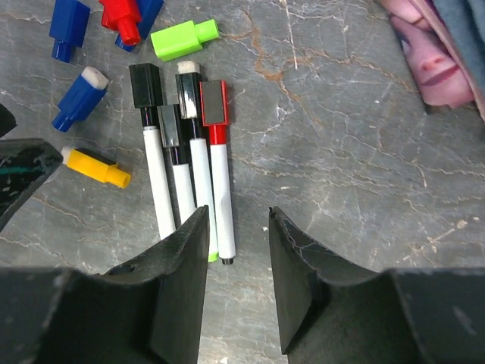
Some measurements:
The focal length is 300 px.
### On which side, left or right, of the fingers is the pen at <213, 90>?
(A) left
(B) right
(A) left

### On which side, left or right, of the fingers is the green cap at <174, 42>?
(A) right
(B) left
(B) left

### Given the gripper's current pointing direction, how far ahead of the fingertips is the green cap at <174, 42>?
(A) 1.4 inches
(B) 2.8 inches
(B) 2.8 inches

